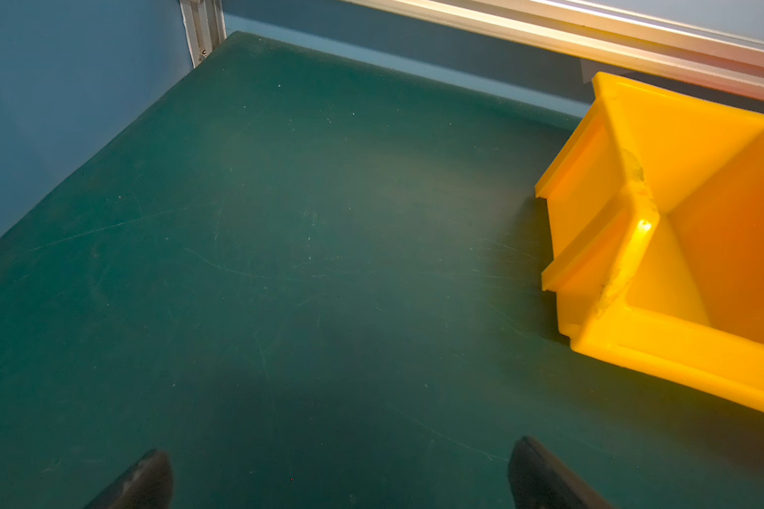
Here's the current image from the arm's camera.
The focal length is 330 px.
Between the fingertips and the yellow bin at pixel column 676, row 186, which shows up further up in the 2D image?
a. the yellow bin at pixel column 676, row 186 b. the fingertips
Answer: a
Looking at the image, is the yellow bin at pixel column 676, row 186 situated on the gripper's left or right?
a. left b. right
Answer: b
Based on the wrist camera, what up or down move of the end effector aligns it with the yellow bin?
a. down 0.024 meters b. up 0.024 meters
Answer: b
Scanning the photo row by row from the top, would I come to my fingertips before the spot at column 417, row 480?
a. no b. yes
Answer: b
